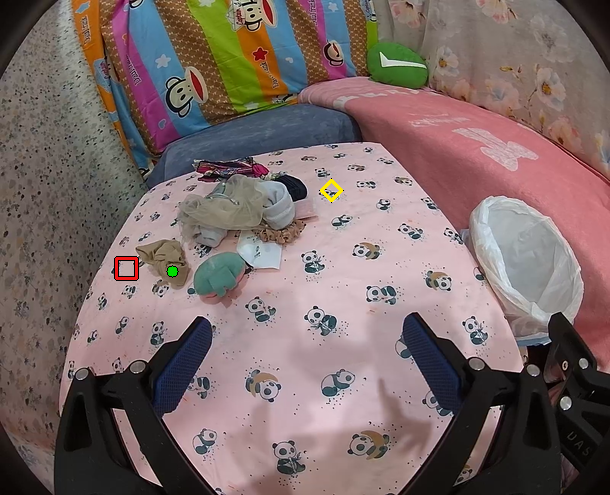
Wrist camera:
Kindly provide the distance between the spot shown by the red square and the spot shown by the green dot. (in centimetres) 16.8 centimetres
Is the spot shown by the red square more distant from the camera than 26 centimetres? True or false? True
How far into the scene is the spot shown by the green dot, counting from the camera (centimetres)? 28.4 centimetres
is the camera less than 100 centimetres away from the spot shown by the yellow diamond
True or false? True
